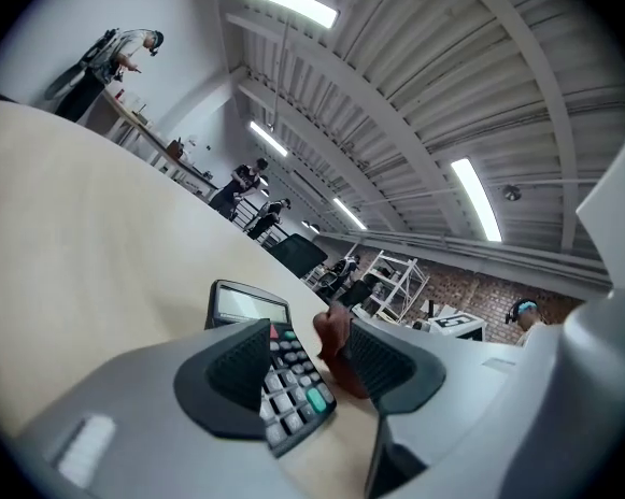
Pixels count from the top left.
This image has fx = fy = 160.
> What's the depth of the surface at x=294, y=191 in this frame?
480.9 centimeters
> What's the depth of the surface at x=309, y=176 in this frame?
463.8 centimeters
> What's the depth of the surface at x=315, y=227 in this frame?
492.5 centimeters
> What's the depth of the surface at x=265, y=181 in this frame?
463.6 centimeters
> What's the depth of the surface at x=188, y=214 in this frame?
36.2 centimeters
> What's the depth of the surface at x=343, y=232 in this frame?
512.3 centimeters
